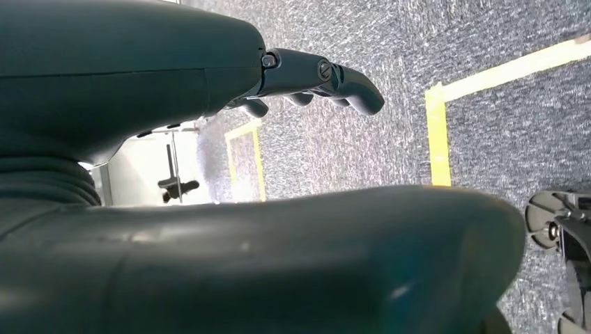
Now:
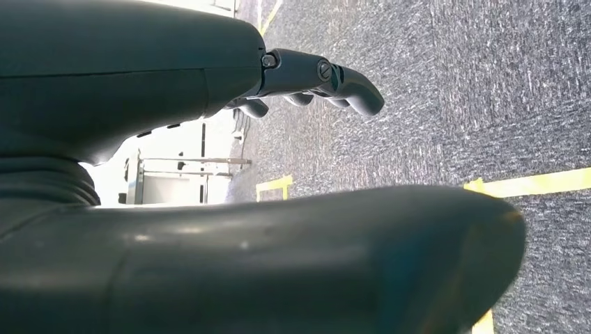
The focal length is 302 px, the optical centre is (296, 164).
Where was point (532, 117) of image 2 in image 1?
[485, 12]
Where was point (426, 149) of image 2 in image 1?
[389, 64]
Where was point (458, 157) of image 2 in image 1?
[419, 66]
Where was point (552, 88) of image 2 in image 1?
out of view
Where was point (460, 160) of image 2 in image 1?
[420, 68]
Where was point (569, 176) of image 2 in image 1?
[516, 64]
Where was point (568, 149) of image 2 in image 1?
[516, 39]
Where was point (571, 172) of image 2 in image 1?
[518, 60]
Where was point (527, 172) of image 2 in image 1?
[481, 68]
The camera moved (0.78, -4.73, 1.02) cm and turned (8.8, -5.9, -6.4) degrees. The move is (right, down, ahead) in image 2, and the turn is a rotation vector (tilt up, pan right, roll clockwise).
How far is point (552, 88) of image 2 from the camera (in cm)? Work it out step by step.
Same point in image 1: out of view, so can't triangulate
Depth by eye ≈ 34.2 cm
